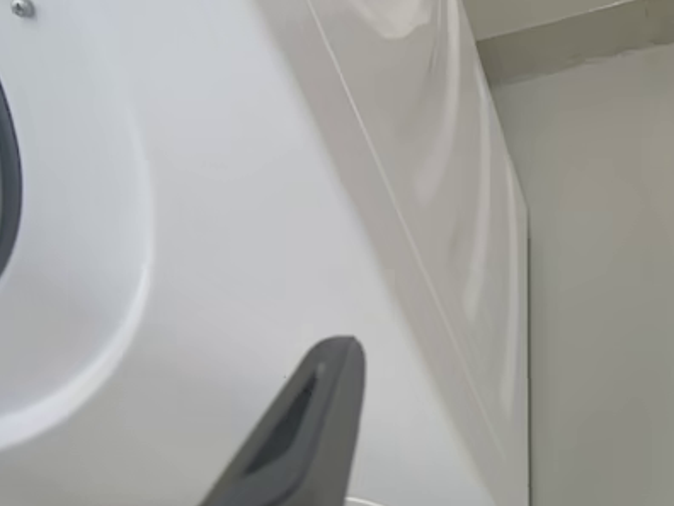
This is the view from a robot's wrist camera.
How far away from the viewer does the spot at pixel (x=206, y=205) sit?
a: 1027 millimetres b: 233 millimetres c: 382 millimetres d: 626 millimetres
c
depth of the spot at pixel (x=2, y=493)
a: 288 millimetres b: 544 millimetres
b
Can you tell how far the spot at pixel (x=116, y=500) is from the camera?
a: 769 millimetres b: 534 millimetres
b
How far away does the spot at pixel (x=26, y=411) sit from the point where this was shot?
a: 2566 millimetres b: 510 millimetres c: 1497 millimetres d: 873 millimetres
b
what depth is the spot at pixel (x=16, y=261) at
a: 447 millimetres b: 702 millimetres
a
